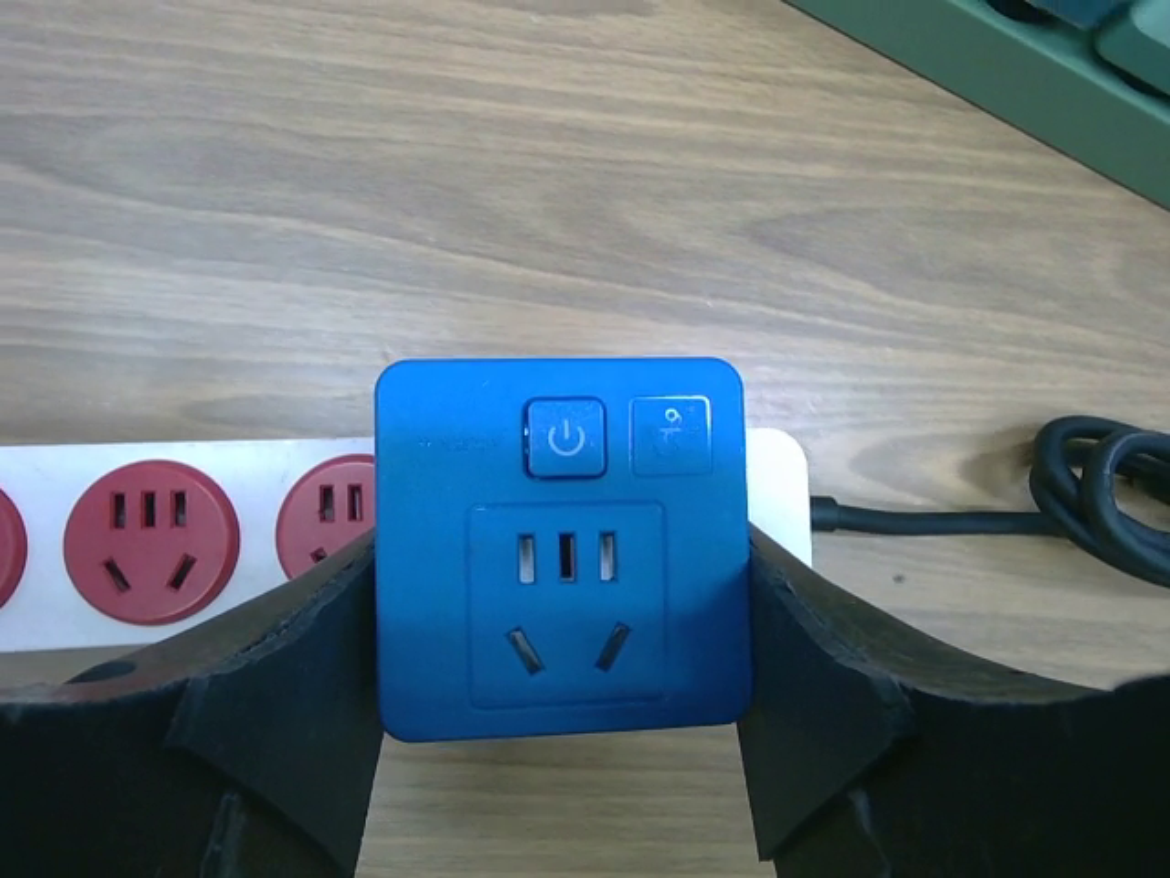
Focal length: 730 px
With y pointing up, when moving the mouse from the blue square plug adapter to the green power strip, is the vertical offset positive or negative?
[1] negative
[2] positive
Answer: 2
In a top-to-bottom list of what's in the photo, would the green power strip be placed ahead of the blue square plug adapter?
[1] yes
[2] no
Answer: 1
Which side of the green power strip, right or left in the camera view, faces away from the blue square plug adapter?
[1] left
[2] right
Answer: 2
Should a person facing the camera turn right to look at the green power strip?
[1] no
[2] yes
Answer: 1
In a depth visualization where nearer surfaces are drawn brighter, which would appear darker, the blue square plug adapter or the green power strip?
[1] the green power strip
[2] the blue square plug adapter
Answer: 1
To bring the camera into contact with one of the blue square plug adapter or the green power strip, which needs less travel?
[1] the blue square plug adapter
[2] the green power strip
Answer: 1
